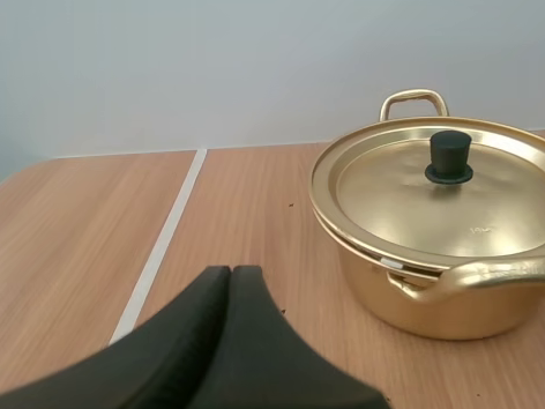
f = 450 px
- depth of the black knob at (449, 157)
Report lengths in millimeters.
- The camera is separated from the black knob at (449, 157) by 257 mm.
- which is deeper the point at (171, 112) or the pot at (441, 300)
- Comparing the pot at (441, 300) and the point at (171, 112), the more distant object is the point at (171, 112).
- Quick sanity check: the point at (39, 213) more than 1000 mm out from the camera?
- nope
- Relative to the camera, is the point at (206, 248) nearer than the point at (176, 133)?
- yep
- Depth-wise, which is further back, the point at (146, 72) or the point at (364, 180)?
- Measured from the camera, the farther of the point at (146, 72) and the point at (364, 180) is the point at (146, 72).
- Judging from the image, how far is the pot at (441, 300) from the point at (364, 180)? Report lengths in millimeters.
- The real-world distance between the pot at (441, 300) and the point at (364, 180) is approximately 98 mm.
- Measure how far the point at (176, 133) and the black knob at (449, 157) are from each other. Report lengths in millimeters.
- As the crow flies, the point at (176, 133) to the black knob at (449, 157) is 330 mm.
